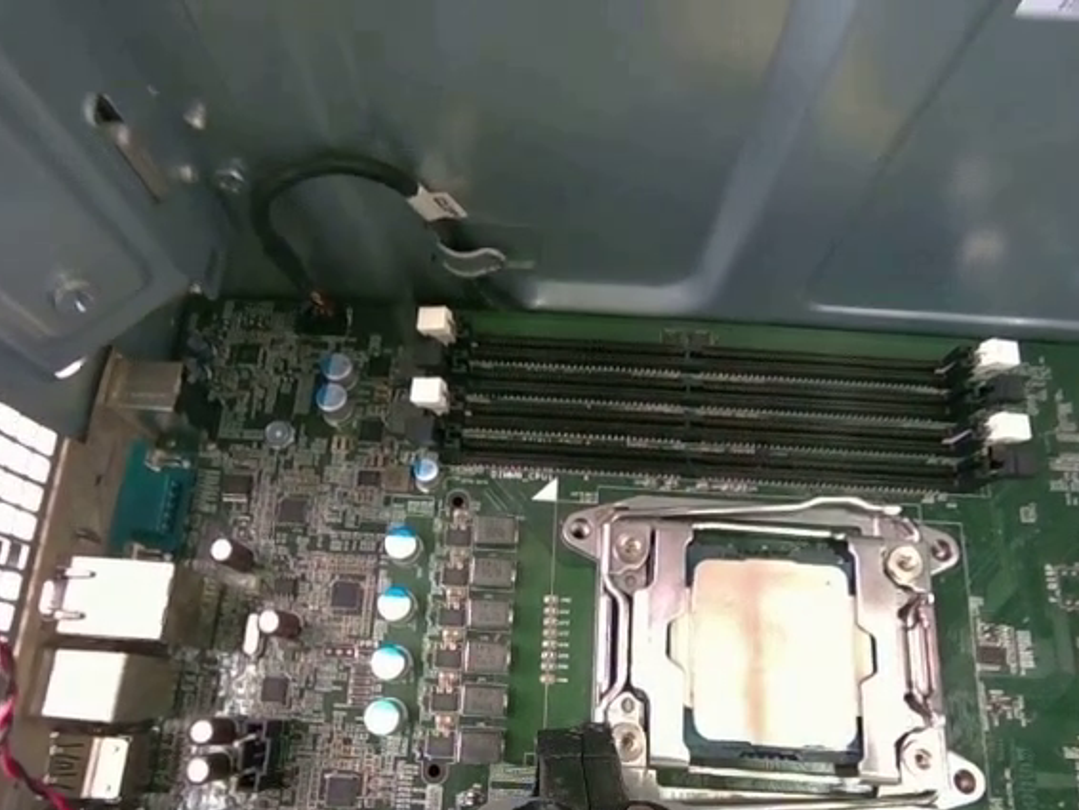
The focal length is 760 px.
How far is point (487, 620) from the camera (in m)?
0.18
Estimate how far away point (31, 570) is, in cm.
15.6
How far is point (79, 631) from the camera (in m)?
0.16
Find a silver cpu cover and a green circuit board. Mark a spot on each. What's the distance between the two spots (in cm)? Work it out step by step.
Silver cpu cover: at (797, 668), depth ≈ 17.9 cm
Green circuit board: at (1043, 601), depth ≈ 19.2 cm
Offset in the image plane ≈ 7.0 cm
Depth offset = 19.2 − 17.9 = 1.3 cm
Total distance = √(offset in the image plane² + depth offset²) = √(7.0² + 1.3²) = 7.1 cm
